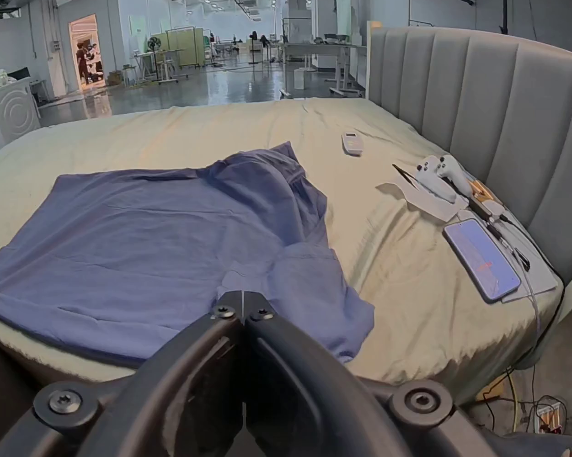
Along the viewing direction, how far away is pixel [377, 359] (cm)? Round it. Depth: 26 centimeters.
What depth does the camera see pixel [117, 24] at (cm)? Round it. Roughly 411 centimeters.
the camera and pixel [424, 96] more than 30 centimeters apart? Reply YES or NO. YES
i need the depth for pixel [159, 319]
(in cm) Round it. Somewhere near 28 centimeters.
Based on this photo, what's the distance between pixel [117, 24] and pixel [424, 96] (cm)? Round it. It comes to 736 centimeters.
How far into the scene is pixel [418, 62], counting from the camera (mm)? Somewhere near 659 millimeters.
